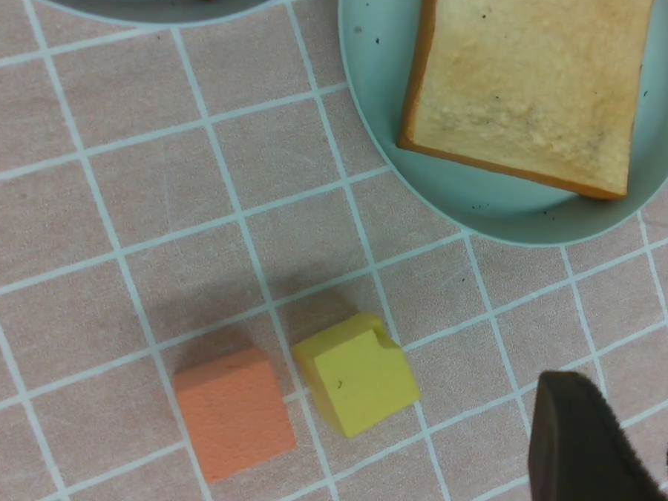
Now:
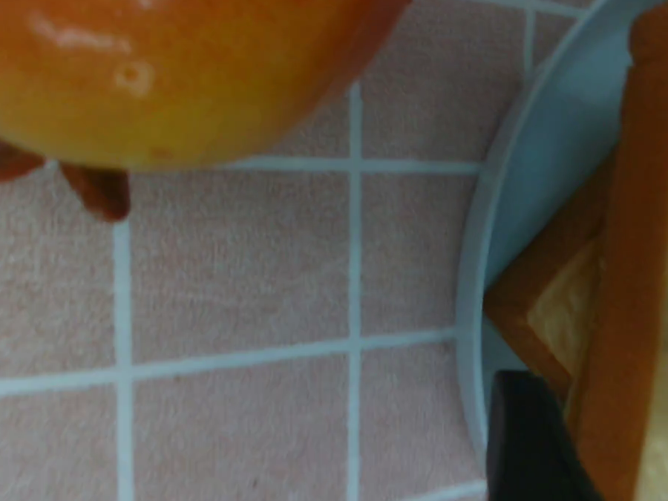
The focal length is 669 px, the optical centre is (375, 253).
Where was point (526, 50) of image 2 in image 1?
out of view
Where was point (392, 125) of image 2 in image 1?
out of view
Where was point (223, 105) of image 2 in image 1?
out of view
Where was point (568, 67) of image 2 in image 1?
out of view
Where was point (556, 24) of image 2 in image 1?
out of view
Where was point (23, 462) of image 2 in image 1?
out of view
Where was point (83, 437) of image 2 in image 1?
out of view
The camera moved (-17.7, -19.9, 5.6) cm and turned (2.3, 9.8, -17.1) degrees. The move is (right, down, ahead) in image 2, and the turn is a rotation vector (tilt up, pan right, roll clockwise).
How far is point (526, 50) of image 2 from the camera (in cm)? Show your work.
In image 1: out of view, so can't triangulate
Estimated depth ≈ 16.5 cm
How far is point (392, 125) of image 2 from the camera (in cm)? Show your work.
In image 1: out of view, so can't triangulate
Estimated depth ≈ 14.9 cm
